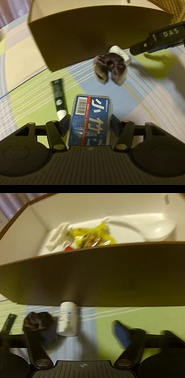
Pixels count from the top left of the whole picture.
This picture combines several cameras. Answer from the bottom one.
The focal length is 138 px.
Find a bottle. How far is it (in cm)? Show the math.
Location: (67, 320)
Opposite edges: (66, 336), (70, 301)
Apparent size = √((70 − 66)² + (336 − 301)²) = 35 px
Actual size ≈ 5.2 cm
Depth = focal length × actual size / apparent size = 138 × 5.2 / 35 = 20.5 cm
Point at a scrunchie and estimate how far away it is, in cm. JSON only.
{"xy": [37, 320], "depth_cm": 19.3}
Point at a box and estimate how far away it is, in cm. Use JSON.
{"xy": [102, 280], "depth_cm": 14.0}
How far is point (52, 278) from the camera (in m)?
0.152
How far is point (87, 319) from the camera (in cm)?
20.5
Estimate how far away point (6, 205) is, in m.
1.110
